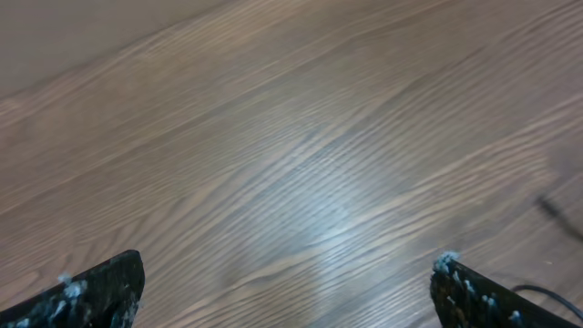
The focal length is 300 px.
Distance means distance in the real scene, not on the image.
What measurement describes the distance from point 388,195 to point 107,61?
0.44 metres

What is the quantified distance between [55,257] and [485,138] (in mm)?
541

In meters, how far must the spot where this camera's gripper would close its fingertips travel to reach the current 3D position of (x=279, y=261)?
0.25

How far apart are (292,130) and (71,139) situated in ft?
0.98

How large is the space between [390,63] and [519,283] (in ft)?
1.00

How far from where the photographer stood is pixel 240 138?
15.07 inches

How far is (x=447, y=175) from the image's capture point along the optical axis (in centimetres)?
35.6

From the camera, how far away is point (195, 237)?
346mm

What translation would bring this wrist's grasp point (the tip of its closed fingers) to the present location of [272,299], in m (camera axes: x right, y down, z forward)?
(-0.020, 0.113, 0.227)

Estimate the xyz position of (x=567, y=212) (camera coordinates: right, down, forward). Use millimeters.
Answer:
(316, 55, 336)

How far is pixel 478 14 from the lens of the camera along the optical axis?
0.43 m

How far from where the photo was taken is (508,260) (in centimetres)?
32.4

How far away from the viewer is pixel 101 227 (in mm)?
355

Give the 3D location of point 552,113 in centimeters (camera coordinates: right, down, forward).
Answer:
(33.2, -6.5, 37.4)

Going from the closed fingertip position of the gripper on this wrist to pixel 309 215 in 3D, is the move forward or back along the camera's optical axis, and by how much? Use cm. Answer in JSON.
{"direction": "forward", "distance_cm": 25.3}

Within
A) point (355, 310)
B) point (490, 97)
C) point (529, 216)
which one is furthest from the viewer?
point (490, 97)

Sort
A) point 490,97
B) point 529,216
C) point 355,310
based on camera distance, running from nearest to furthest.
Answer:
point 355,310
point 529,216
point 490,97

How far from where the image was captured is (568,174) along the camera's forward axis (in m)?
0.35

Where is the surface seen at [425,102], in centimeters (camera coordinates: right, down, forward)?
(17.5, -8.1, 38.7)

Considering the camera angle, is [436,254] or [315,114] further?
[315,114]

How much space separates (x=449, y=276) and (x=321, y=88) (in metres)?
0.34

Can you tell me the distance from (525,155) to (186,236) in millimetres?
421

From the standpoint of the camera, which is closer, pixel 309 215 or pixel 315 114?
pixel 309 215

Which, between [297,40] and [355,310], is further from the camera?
[297,40]

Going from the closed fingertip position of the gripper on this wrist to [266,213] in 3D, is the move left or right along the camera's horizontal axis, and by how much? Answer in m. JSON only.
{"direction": "left", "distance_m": 0.030}

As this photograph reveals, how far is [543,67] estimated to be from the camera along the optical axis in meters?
0.40

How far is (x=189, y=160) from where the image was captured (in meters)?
0.38
